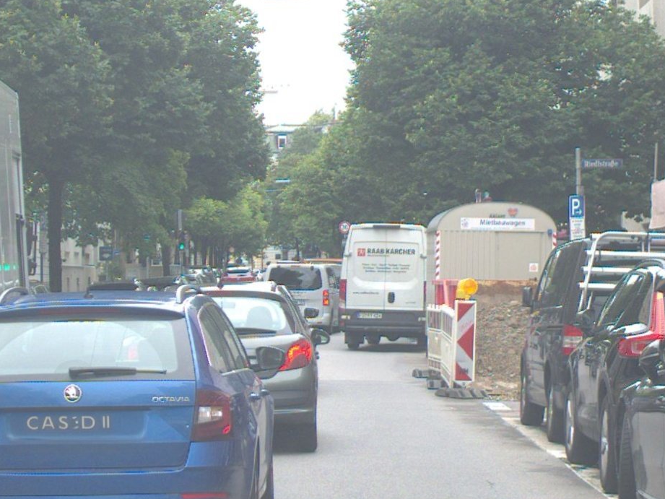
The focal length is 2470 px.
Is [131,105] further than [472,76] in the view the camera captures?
No

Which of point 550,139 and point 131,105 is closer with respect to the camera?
point 131,105

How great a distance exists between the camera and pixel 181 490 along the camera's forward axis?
39.2 ft

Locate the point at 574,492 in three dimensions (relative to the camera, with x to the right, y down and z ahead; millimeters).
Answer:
(1722, 1717, 17665)

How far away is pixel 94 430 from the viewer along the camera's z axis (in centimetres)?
1204

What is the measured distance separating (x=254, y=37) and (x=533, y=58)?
23.5 feet

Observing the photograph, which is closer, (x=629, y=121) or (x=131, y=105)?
(x=131, y=105)

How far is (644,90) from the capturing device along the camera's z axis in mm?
57937

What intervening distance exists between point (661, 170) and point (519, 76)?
4.20 meters

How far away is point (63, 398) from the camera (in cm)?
1199

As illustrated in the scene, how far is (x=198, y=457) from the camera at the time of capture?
12039mm

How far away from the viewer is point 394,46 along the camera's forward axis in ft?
192

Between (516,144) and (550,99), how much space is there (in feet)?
4.98

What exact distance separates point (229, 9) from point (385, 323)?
9177 mm

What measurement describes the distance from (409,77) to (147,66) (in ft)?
45.8

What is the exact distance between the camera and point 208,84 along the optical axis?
53793 mm

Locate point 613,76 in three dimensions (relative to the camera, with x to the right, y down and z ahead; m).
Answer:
(6.52, -4.00, 57.86)

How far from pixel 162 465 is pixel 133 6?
101 feet

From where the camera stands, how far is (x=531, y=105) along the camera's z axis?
5647cm

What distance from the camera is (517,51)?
5845cm

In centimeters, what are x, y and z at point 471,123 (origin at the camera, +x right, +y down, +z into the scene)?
(314, -284, 5631)
